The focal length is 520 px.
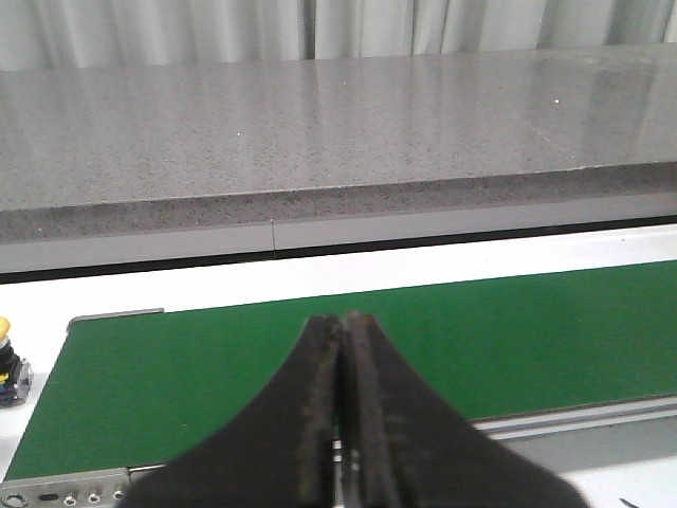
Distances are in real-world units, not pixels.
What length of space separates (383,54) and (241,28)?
0.31 m

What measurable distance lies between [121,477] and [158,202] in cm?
31.8

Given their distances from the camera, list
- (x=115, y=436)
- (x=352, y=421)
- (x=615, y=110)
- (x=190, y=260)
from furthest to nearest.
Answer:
(x=615, y=110) > (x=190, y=260) > (x=115, y=436) > (x=352, y=421)

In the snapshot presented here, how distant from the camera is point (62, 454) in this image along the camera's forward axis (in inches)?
13.03

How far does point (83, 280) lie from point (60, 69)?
0.67m

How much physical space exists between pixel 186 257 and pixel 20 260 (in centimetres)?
18.2

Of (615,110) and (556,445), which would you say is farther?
(615,110)

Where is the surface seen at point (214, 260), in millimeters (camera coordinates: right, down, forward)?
(-153, 37, 635)

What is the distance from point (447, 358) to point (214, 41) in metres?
0.93

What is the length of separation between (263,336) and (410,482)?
1.225 feet

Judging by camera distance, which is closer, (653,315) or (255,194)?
(653,315)

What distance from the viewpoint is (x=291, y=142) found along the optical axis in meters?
0.71

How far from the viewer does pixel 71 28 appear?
1.02 meters

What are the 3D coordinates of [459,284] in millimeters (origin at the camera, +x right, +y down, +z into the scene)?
(110, 49, 474)

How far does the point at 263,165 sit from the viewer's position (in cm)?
64.4

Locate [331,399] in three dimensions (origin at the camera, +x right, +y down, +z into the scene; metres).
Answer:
(-0.001, 0.027, 0.084)

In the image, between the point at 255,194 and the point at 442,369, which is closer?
the point at 442,369

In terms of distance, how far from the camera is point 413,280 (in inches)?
23.36

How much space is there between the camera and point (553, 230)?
2.216ft

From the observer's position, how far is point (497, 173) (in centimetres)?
61.2

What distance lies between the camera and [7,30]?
1021 millimetres

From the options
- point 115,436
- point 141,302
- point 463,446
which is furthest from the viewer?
point 141,302

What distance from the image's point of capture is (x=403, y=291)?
46.8 cm
